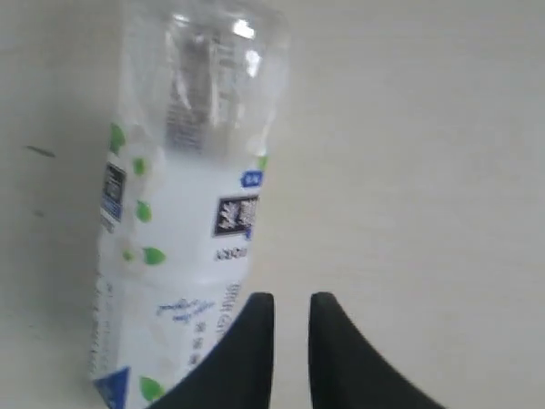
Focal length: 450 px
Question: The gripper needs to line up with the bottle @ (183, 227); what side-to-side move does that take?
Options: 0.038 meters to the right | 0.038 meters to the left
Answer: 0.038 meters to the left

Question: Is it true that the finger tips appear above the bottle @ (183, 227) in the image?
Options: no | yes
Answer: no

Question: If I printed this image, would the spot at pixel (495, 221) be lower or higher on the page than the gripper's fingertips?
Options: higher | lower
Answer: higher

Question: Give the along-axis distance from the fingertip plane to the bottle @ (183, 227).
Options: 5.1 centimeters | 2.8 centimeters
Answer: 5.1 centimeters

